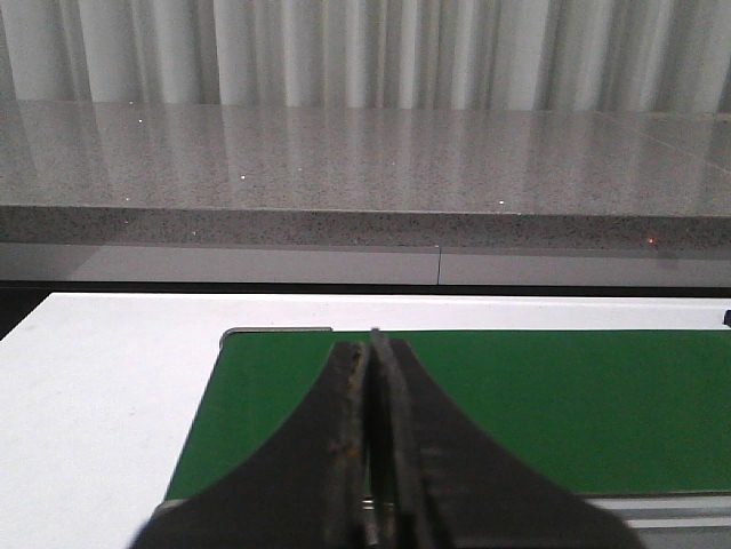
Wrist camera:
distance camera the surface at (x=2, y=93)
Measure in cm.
about 111.6 centimetres
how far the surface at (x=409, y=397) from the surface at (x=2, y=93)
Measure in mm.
about 1298 millimetres
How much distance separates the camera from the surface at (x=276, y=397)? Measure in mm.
about 342 millimetres
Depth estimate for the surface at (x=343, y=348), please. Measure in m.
about 0.115 metres
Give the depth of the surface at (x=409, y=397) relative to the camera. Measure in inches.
about 3.6 inches
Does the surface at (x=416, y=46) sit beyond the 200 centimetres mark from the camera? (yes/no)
no
